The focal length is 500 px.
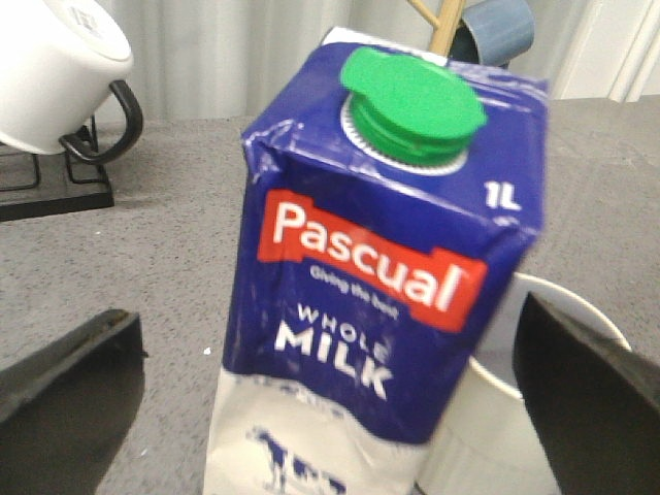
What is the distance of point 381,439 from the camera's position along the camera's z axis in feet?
0.477

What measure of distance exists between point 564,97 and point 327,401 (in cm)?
82.7

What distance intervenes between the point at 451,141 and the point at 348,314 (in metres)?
0.050

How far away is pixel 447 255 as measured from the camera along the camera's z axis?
0.364 feet

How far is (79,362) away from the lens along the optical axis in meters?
0.075

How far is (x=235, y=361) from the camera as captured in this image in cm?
14.9

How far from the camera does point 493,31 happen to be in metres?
0.505

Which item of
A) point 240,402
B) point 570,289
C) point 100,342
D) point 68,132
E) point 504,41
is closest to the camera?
point 100,342

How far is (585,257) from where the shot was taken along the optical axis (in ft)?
1.489

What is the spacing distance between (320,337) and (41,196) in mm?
335

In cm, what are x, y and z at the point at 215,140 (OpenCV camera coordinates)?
(-12.3, -8.9, 53.7)

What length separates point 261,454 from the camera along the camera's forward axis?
0.168 metres

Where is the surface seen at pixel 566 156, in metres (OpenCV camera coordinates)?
(0.299, -0.087, 0.646)

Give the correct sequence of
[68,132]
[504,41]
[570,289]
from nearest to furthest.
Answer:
[68,132]
[570,289]
[504,41]

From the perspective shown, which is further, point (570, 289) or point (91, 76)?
point (570, 289)

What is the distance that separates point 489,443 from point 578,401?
13.4 centimetres

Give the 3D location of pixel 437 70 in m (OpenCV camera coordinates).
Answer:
(0.027, -0.039, 0.128)

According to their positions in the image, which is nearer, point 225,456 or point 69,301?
point 225,456

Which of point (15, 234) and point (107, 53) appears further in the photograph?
point (15, 234)

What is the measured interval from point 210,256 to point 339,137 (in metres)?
0.280

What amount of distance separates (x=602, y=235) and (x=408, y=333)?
17.30 inches

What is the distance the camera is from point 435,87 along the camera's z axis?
4.78 inches

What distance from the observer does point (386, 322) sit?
0.125 metres
